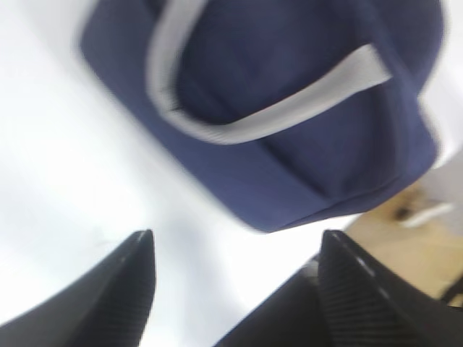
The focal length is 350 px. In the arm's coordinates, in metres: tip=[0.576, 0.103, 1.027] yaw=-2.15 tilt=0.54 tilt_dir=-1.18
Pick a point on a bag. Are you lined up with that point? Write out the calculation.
Bag: at (283, 100)
Going straight down, the gripper lands at: (155, 210)
Offset right in the picture ≈ 0.056 m
Offset up in the picture ≈ 0.076 m
Picture right, in the arm's axes = (cos(yaw), sin(yaw)) = (cos(-2.15), sin(-2.15)) = (-0.547, -0.837)
Picture up, in the arm's axes = (-sin(yaw), cos(yaw)) = (0.837, -0.547)
Move = offset right * picture right + offset up * picture up = 0.056 * (-0.547, -0.837) + 0.076 * (0.837, -0.547) = (0.033, -0.088) m
Target = tip + move = (0.576, 0.103) + (0.033, -0.088) = (0.609, 0.015) m
Length of the move = sqrt(0.033^2 + (-0.088)^2) = 0.094 m
Lined up (within 0.02 m)? 0.094 >= 0.02, so no
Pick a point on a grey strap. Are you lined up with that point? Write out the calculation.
Grey strap: at (362, 70)
Going straight down, the gripper lands at: (155, 210)
Offset right in the picture ≈ 0.085 m
Offset up in the picture ≈ 0.087 m
Picture right, in the arm's axes = (cos(yaw), sin(yaw)) = (cos(-2.15), sin(-2.15)) = (-0.547, -0.837)
Picture up, in the arm's axes = (-sin(yaw), cos(yaw)) = (0.837, -0.547)
Move = offset right * picture right + offset up * picture up = 0.085 * (-0.547, -0.837) + 0.087 * (0.837, -0.547) = (0.026, -0.119) m
Target = tip + move = (0.576, 0.103) + (0.026, -0.119) = (0.602, -0.016) m
Length of the move = sqrt(0.026^2 + (-0.119)^2) = 0.122 m
Lined up (within 0.02 m)? 0.122 >= 0.02, so no
